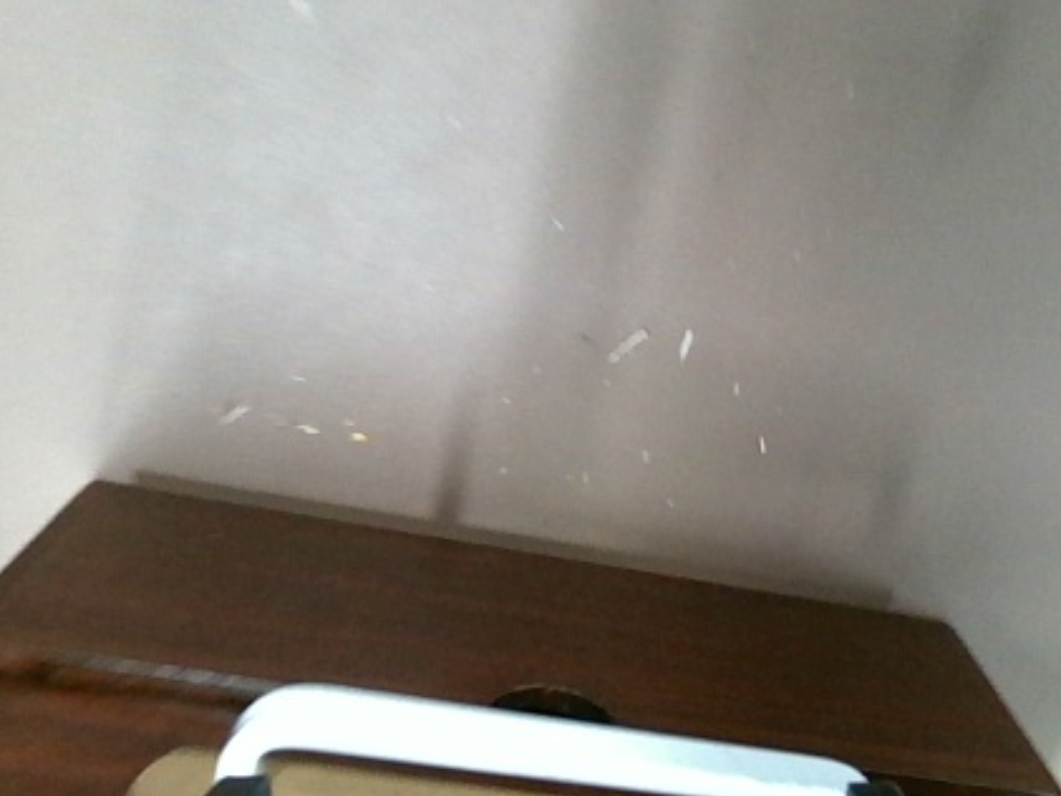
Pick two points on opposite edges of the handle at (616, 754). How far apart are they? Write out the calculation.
True span ≈ 14.7 cm
Edge pixels: (233, 731), (854, 769)
Apparent span = sqrt((854 - 233)^2 + (769 - 731)^2) = 622 px
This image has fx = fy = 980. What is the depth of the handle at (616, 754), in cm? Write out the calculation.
Depth = focal length * true span / apparent span = 980 * 14.7 / 622 = 23.2 cm
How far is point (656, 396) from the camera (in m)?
0.360
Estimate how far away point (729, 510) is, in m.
0.382
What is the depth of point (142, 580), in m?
0.301
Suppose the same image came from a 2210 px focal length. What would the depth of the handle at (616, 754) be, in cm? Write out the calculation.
Depth = focal length * true span / apparent span = 2210 * 14.7 / 622 = 52.2 cm
